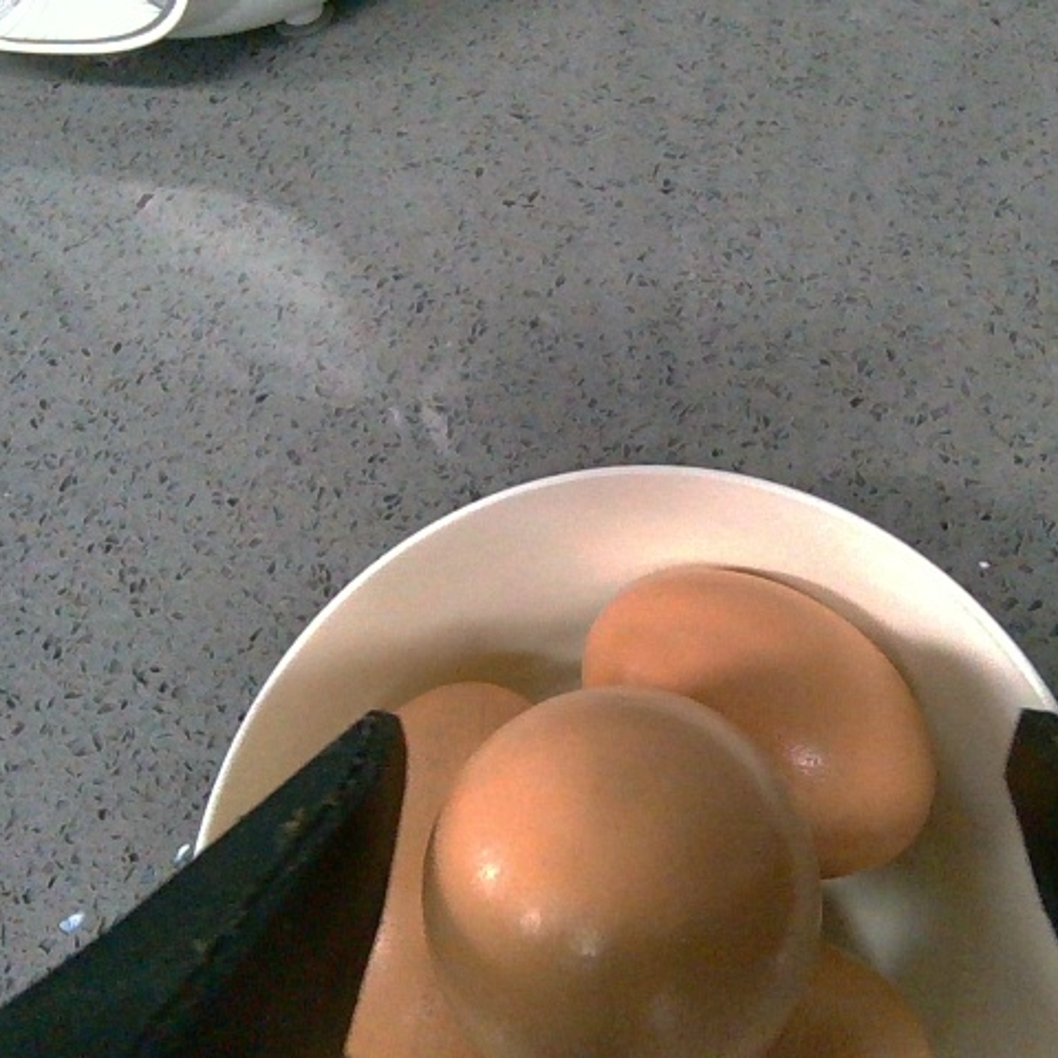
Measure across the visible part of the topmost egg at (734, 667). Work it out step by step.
Physical size ≈ 5.4 cm
Opposite edges: (630, 584), (924, 820)
Size in the image = √((924 − 630)² + (820 − 584)²) = 377 px
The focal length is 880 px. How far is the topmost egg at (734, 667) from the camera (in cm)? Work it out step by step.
Depth = focal length × physical size / size in the image = 880 × 5.4 / 377 = 12.6 cm
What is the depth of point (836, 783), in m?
0.12
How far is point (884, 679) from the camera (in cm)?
12.6
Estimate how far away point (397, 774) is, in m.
0.10
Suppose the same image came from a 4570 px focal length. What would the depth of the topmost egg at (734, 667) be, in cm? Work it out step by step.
Depth = focal length × physical size / size in the image = 4570 × 5.4 / 377 = 65.5 cm
